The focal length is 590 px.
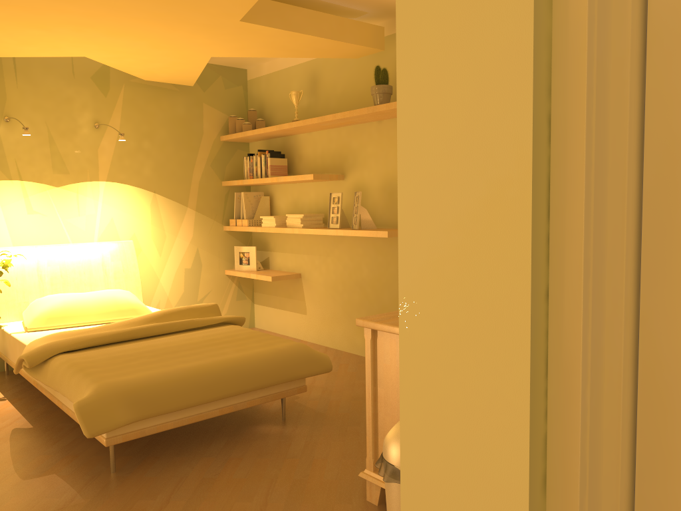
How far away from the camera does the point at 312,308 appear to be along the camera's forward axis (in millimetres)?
4913

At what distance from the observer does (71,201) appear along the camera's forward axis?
4477 mm

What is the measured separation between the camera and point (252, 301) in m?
5.58

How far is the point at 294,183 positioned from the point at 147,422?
2799mm

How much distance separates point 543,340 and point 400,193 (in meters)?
0.44

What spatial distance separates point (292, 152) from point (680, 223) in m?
4.10

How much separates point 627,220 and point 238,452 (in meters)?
2.18

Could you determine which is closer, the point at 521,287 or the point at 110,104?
the point at 521,287

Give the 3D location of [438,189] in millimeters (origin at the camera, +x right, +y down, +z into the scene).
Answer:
(208, -140, 1252)

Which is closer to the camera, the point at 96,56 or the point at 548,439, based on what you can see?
the point at 548,439

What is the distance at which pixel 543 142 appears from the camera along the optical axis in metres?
1.10

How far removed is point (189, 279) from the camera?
515 cm

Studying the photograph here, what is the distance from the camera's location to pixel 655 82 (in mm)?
1086

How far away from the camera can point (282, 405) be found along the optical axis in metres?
3.16

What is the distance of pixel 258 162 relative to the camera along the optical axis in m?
4.93

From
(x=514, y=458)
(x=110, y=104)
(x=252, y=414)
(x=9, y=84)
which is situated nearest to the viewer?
(x=514, y=458)

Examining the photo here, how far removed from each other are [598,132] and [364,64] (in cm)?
337

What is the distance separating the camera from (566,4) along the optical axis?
1.07m

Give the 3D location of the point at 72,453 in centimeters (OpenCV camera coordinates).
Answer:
(-127, 94, 279)

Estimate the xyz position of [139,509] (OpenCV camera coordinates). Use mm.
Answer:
(-772, 974, 2263)

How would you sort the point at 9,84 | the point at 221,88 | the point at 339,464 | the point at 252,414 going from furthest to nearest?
the point at 221,88 → the point at 9,84 → the point at 252,414 → the point at 339,464

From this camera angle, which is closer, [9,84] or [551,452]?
[551,452]

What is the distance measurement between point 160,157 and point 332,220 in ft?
5.37
